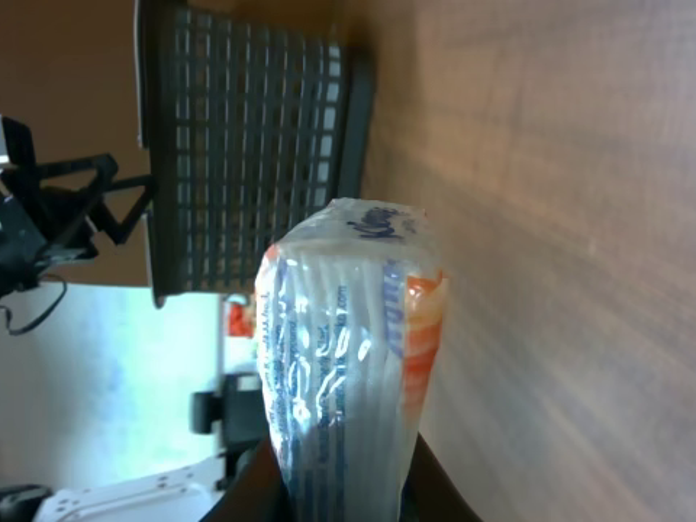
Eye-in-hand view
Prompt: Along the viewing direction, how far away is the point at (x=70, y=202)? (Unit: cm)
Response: 39.2cm.

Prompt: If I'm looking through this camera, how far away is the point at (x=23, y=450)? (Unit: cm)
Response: 304.5cm.

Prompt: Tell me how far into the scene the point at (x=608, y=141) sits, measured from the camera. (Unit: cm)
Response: 22.0cm.

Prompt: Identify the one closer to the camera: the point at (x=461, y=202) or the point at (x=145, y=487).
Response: The point at (x=461, y=202).

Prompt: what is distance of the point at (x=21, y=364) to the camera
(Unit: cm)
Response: 286.1cm.

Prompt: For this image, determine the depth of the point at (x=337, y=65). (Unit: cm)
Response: 58.7cm.

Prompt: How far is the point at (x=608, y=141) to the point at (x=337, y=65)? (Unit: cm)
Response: 43.4cm.

